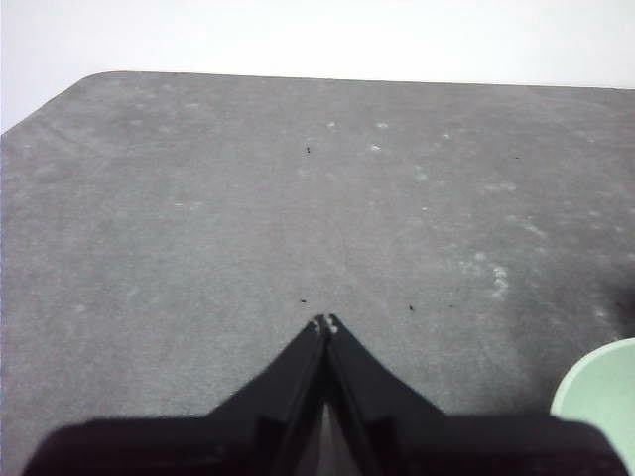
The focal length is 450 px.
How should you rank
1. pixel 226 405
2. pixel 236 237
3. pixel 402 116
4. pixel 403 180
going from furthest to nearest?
pixel 402 116 > pixel 403 180 > pixel 236 237 > pixel 226 405

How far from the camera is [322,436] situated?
0.761 feet

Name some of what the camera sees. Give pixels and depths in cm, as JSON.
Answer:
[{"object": "grey table", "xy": [299, 197], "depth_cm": 42.8}]

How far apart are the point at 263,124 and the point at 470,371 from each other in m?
0.41

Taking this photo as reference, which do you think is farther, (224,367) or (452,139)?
(452,139)

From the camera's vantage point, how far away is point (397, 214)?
41.0 cm

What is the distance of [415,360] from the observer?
275 mm

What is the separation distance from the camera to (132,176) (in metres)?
0.45

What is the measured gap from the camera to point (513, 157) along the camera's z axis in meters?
0.52

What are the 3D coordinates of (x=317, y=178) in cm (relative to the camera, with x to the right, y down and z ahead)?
(-0.8, -6.3, 46.2)

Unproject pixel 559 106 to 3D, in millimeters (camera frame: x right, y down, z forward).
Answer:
(348, -197, 674)

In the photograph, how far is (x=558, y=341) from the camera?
29.3 centimetres

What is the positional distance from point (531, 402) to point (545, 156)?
1.187 ft

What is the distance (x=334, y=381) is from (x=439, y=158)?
448mm

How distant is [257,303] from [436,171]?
270 mm

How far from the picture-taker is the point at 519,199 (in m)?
0.44

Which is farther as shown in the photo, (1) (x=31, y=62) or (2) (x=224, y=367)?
(1) (x=31, y=62)

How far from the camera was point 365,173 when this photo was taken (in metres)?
0.48
